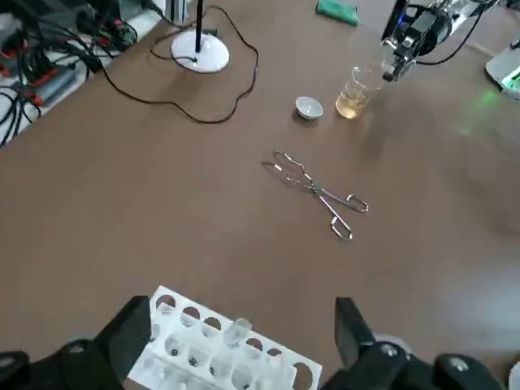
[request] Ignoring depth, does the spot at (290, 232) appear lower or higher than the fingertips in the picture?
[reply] The spot at (290, 232) is higher in the picture.
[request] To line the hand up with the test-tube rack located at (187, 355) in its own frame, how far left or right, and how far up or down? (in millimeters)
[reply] The gripper should go 78 millimeters left and 149 millimeters down.
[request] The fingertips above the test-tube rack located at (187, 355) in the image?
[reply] Yes.
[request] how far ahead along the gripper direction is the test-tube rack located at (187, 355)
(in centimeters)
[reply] Around 17.9 centimeters to go.
